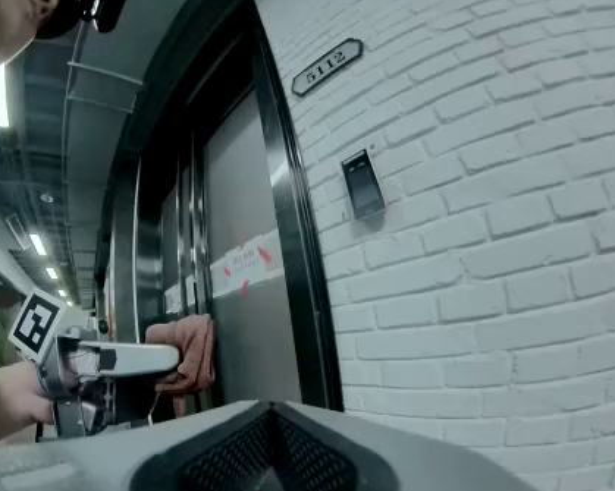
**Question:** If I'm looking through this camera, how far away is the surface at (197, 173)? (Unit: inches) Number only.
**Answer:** 56.7

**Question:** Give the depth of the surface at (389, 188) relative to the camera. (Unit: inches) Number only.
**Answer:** 19.0

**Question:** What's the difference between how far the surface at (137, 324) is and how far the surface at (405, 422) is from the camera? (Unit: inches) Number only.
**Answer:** 48.7

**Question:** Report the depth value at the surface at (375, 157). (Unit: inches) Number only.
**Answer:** 20.2

